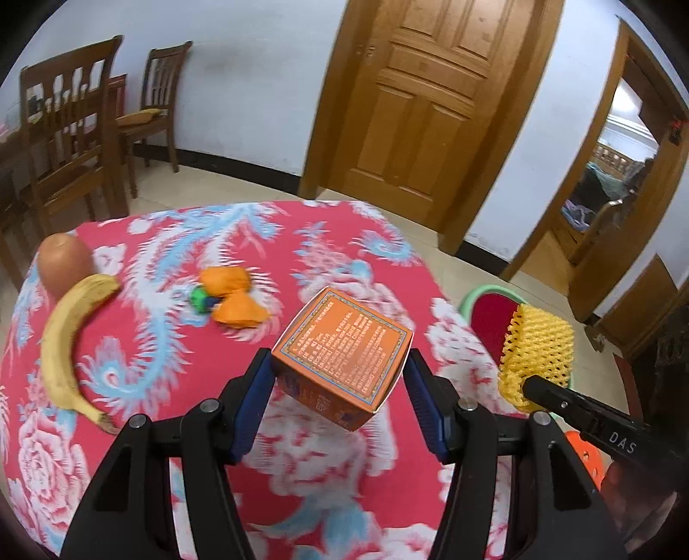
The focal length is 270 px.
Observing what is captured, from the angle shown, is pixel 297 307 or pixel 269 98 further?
pixel 269 98

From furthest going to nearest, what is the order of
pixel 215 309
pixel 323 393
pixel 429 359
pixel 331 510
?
pixel 429 359, pixel 215 309, pixel 331 510, pixel 323 393

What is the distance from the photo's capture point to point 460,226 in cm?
134.2

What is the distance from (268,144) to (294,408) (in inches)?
59.52

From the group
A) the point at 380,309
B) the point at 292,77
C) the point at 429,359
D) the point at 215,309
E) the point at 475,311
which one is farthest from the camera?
the point at 292,77

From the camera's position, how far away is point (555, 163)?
3.031ft

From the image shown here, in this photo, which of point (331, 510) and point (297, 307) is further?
point (297, 307)

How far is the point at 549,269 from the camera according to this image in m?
1.87

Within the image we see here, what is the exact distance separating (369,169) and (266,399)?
1593 millimetres

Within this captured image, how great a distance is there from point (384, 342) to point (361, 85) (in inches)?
60.76

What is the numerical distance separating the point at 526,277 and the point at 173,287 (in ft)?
6.66

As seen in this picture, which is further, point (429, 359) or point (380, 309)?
point (380, 309)

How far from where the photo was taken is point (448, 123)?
3.858 feet

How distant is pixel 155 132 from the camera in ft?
3.54

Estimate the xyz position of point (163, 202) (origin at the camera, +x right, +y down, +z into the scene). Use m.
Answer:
(-1.017, -0.473, 1.205)

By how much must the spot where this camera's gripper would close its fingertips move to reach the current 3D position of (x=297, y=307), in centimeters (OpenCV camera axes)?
(-4.4, -1.4, 12.7)

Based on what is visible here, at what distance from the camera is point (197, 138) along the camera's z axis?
1361mm

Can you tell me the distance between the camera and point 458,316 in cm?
30.6

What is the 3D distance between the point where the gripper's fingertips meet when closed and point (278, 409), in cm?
9.3

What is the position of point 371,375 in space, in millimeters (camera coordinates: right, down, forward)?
(12, 35, 100)

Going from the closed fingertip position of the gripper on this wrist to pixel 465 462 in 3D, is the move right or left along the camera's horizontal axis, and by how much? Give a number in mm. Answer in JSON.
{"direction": "right", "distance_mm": 31}

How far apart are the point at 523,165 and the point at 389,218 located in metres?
0.86

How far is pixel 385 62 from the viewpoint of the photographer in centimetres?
103.4

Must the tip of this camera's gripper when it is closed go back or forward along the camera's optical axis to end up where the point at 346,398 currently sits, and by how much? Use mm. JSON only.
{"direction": "back", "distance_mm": 38}

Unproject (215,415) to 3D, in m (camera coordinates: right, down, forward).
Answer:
(-0.039, 0.040, 0.068)

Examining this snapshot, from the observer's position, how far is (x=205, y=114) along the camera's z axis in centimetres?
123.9

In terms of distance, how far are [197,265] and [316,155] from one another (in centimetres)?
124.6
